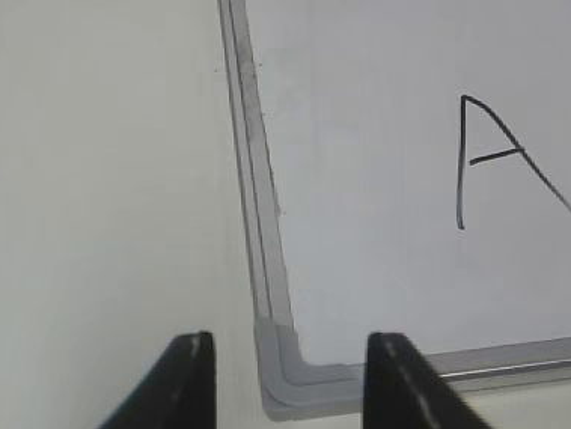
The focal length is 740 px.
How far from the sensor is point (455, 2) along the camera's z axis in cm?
51.4

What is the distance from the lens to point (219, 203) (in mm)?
426

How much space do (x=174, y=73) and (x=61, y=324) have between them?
0.193m

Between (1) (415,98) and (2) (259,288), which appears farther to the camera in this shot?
(1) (415,98)

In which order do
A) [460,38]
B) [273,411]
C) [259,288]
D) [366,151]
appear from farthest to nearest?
[460,38], [366,151], [259,288], [273,411]

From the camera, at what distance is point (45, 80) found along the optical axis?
0.498 metres

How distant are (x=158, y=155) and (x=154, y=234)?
2.32 inches

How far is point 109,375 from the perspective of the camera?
0.366 m

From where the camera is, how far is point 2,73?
504 mm

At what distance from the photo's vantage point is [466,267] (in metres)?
0.387

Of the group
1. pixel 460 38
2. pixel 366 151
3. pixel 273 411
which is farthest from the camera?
pixel 460 38

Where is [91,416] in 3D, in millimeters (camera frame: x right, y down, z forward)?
(-92, 96, 354)

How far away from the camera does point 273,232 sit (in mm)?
409

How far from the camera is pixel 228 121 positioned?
18.33 inches

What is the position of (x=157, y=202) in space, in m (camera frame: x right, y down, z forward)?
(-0.075, -0.007, 0.429)

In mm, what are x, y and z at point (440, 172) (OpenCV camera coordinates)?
(88, -24, 425)

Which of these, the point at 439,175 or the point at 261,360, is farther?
the point at 439,175

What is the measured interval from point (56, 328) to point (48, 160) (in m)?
0.120

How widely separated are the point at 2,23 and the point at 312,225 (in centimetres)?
29.6

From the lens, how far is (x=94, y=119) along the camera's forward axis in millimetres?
473

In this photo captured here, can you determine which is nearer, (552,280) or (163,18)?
(552,280)

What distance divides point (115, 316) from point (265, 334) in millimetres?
81

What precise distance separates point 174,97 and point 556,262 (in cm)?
25.3
